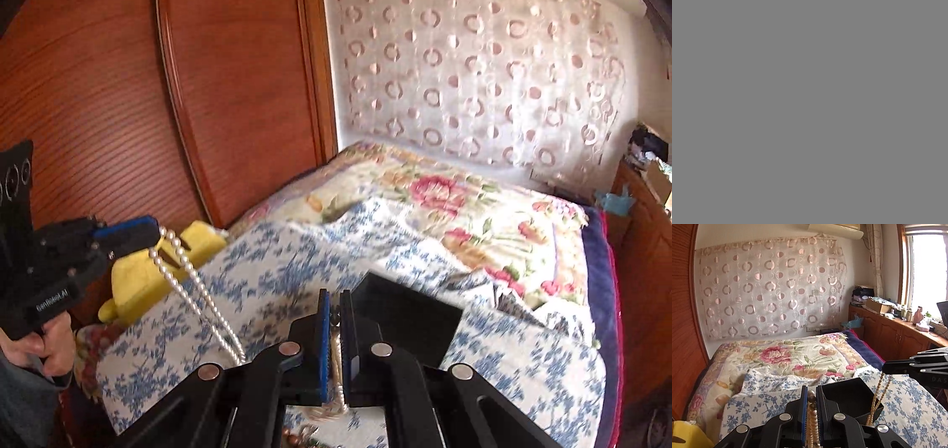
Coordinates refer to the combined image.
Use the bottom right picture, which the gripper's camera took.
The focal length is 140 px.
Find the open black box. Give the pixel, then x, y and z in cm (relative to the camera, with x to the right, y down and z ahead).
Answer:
(848, 398), at (11.5, 18.1, 36.9)

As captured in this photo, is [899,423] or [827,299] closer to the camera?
[899,423]

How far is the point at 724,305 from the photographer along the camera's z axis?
68.65 inches

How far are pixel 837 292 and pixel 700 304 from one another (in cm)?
214.9

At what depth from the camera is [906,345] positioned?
4.242ft

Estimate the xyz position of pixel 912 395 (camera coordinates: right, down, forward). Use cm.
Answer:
(35.5, 19.0, 35.3)

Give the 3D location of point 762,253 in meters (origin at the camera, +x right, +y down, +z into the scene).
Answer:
(-0.663, -1.210, 1.661)

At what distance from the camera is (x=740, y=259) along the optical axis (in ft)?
5.220

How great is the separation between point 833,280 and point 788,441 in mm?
2265

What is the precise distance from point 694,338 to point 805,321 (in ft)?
5.399

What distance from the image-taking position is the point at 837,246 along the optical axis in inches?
74.88

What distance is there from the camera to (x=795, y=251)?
178.2 centimetres

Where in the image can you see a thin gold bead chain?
(877, 400)

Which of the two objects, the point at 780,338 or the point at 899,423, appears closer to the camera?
the point at 899,423

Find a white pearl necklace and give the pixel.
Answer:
[813,430]

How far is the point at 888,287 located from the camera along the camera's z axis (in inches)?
74.08

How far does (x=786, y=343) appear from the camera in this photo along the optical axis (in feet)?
4.487

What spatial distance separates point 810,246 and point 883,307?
1.365 m

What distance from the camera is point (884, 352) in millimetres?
1629

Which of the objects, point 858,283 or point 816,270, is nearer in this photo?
point 816,270

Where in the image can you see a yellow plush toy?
(675,446)
